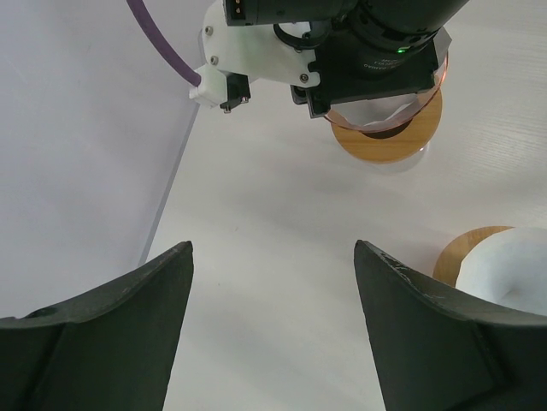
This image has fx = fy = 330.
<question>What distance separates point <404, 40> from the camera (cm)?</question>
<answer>Close to 17.0 cm.</answer>
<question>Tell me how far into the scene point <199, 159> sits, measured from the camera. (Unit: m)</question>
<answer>0.647 m, roughly.</answer>
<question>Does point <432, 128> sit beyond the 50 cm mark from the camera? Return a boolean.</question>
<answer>false</answer>
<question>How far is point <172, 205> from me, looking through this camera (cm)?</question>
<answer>It's roughly 66.5 cm from the lens.</answer>
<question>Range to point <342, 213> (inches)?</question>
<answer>It's roughly 20.5 in from the lens.</answer>
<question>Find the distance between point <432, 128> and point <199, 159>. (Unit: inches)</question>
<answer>It comes to 17.1 in.</answer>
